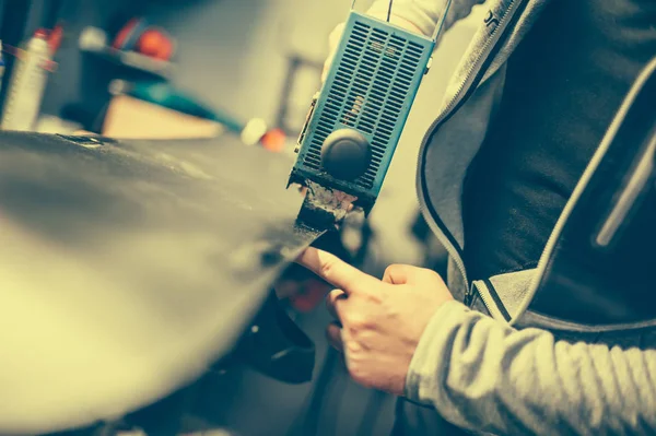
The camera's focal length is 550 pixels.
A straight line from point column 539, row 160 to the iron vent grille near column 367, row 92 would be 17.8 cm long.
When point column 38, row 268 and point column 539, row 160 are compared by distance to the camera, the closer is point column 38, row 268.
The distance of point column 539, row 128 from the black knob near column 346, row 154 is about 20.3 cm.
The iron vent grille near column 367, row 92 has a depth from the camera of 51.9 cm.
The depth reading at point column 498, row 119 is 59.6 cm.
